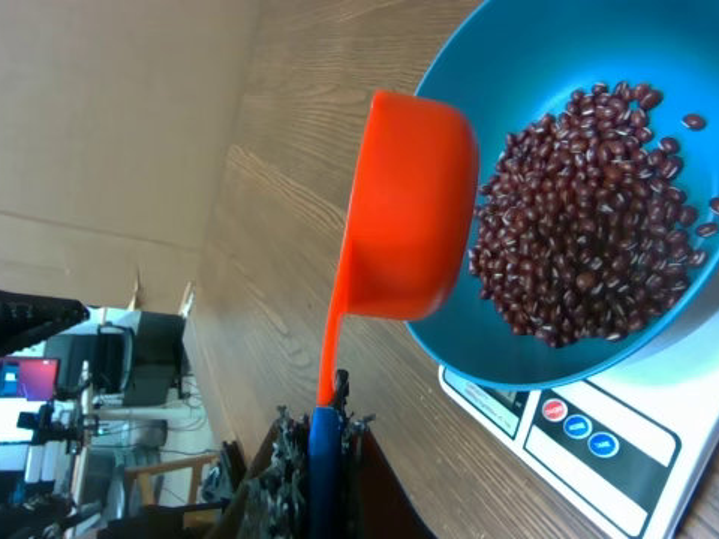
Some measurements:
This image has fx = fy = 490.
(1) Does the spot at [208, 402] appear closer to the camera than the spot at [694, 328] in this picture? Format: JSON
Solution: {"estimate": false}
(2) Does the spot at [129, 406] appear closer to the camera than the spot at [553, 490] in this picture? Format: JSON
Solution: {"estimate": false}
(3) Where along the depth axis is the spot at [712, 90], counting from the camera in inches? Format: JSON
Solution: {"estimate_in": 7.5}
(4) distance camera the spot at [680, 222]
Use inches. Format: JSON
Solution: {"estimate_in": 7.6}
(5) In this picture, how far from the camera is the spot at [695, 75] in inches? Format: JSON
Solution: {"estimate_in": 7.7}
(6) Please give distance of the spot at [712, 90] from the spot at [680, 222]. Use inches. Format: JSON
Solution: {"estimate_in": 2.0}
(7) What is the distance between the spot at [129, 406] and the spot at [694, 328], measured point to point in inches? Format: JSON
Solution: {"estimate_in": 142.3}
